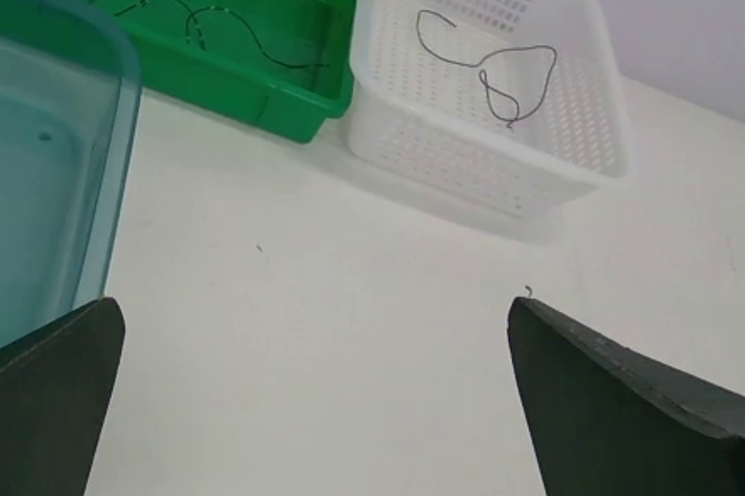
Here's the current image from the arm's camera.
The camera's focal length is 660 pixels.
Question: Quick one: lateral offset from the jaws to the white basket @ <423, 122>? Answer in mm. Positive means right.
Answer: +96

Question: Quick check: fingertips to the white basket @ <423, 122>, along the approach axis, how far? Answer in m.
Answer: 0.308

